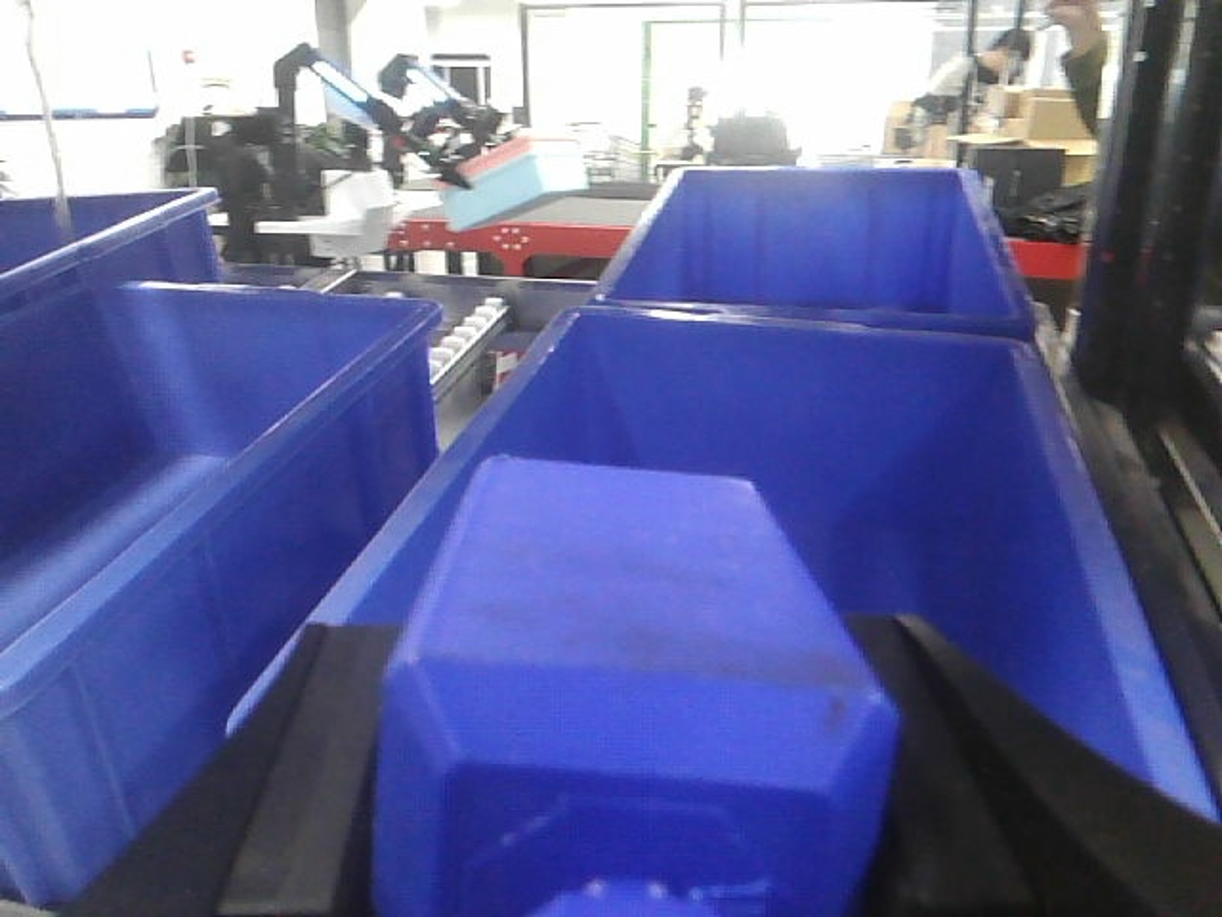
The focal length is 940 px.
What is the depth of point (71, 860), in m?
0.43
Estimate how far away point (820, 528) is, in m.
0.73
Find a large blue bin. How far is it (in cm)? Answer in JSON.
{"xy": [913, 459], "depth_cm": 68.8}
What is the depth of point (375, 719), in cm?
8.7
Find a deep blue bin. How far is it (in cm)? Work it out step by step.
Location: (631, 696)
Edges: (386, 686), (879, 686)
Apparent size = 879 - 386 = 493 px
Real size ≈ 3.8 cm
Distance = focal length * real size / apparent size = 940 * 3.8 / 493 = 7.2 cm
